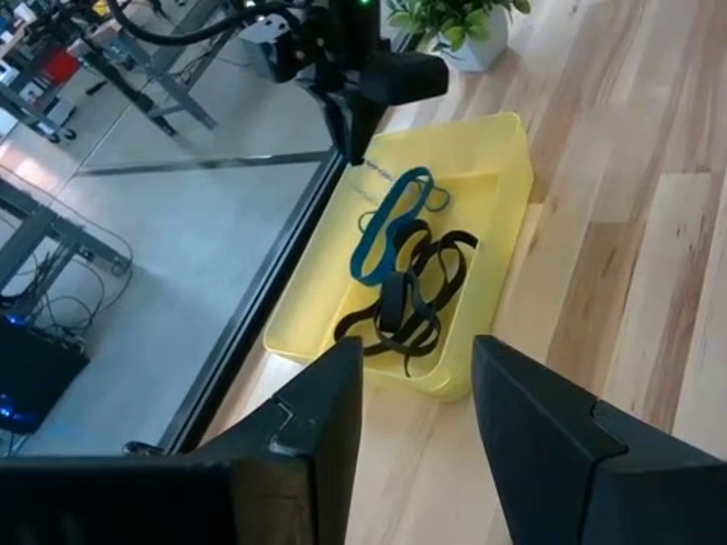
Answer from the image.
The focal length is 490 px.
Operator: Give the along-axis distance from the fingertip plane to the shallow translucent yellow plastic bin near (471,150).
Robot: That'd be 0.402 metres.
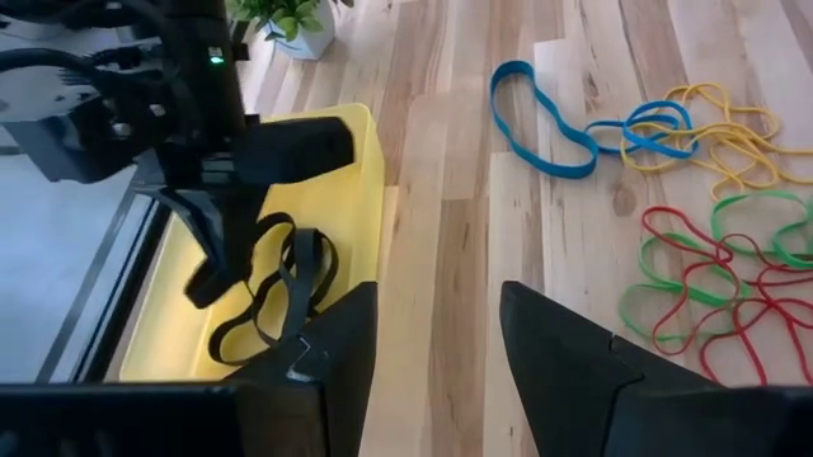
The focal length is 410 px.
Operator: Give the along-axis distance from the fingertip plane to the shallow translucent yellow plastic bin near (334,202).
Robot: That'd be 0.306 metres.
